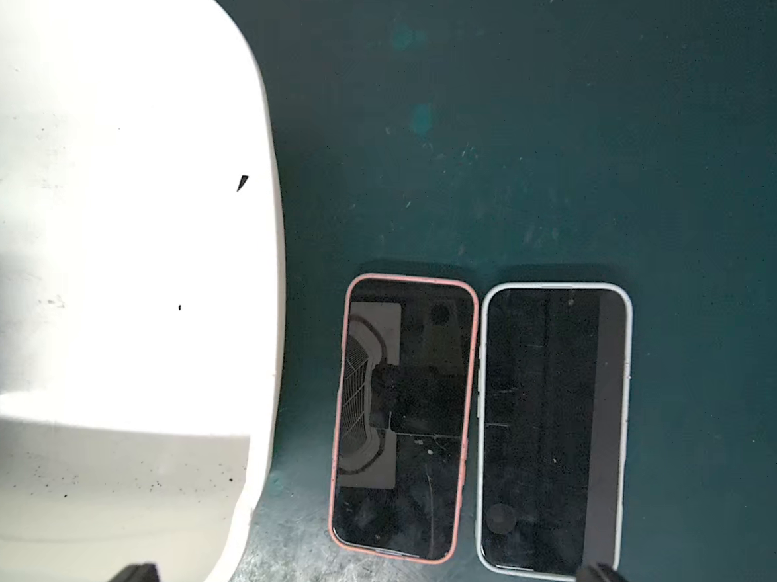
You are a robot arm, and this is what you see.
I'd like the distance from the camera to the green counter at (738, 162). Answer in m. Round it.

0.23

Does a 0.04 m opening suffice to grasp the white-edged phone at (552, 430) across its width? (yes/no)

no

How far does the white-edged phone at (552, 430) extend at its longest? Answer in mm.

156

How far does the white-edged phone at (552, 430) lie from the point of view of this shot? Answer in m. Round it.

0.25

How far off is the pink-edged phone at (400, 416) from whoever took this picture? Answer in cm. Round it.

26

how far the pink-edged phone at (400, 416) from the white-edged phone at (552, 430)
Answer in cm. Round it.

8

